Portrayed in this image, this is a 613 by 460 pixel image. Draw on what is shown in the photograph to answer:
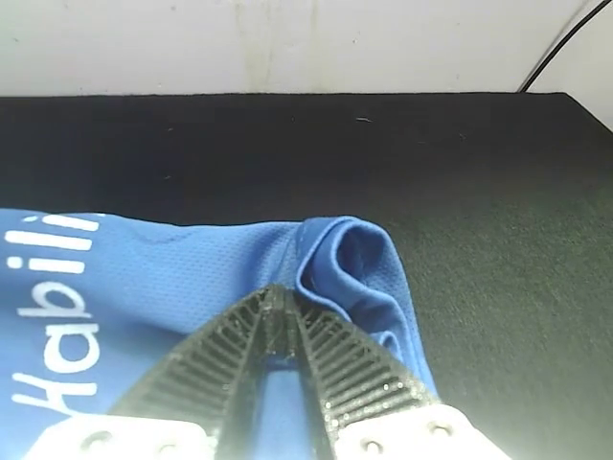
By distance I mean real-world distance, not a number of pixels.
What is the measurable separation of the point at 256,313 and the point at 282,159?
11.9 cm

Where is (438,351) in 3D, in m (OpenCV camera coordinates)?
(0.047, 0.047, 0.169)

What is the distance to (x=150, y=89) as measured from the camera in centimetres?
22.5

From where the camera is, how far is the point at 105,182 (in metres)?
0.19

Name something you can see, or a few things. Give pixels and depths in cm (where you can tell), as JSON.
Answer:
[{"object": "pale wall", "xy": [287, 42], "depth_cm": 23.1}, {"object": "blue shirt", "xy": [163, 277]}]

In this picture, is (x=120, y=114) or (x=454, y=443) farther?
(x=120, y=114)

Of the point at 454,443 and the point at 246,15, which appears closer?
the point at 454,443

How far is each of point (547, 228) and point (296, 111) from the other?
0.15 metres

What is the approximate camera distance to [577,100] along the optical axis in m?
0.36

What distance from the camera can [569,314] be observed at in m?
0.20

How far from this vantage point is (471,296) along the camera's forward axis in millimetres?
190

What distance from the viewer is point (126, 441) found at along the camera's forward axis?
0.07 meters

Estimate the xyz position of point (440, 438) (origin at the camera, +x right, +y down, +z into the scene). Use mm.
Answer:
(21, 36, 76)

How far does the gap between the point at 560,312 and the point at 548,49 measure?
0.20m

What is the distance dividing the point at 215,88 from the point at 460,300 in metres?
0.17

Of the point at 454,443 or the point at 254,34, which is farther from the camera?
the point at 254,34

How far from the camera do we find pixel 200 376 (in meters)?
0.09

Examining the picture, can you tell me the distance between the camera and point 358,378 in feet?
0.30
